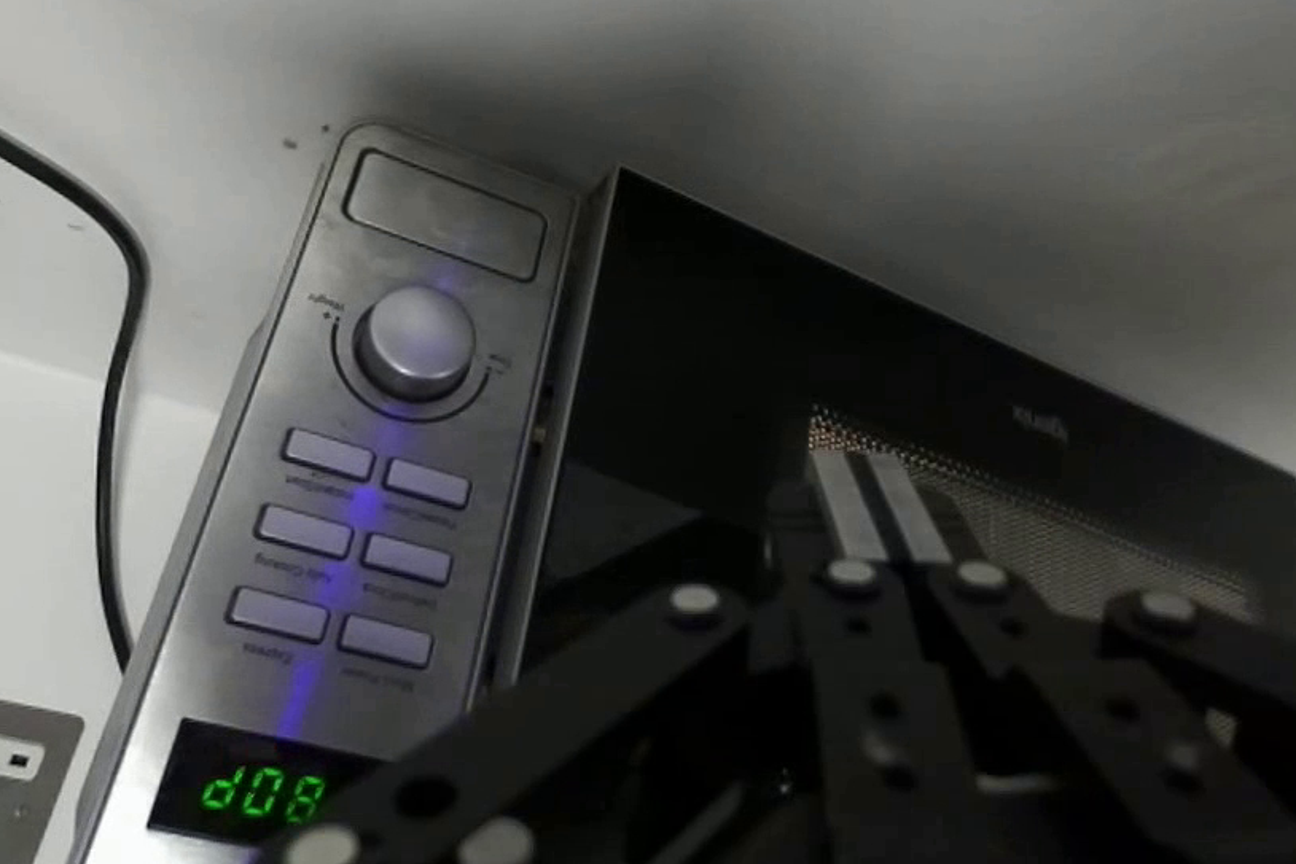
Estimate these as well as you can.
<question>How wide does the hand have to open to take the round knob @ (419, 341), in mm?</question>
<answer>32 millimeters</answer>
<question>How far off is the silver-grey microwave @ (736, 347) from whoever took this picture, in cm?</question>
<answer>33.9 centimeters</answer>
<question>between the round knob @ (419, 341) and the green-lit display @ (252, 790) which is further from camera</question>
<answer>The round knob</answer>
